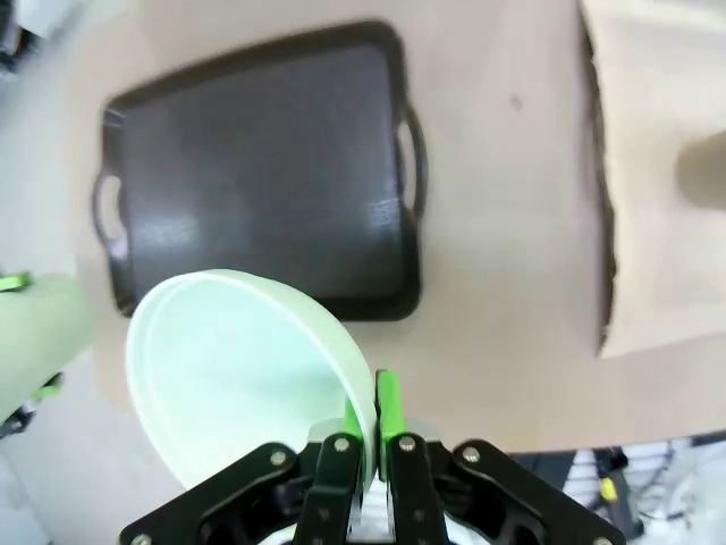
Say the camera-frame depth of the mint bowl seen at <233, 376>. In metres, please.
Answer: 0.175 m
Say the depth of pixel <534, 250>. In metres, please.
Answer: 0.365 m
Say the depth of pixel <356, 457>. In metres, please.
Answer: 0.100 m
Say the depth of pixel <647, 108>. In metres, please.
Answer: 0.303 m
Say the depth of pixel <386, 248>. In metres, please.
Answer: 0.394 m
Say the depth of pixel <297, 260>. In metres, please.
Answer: 0.419 m
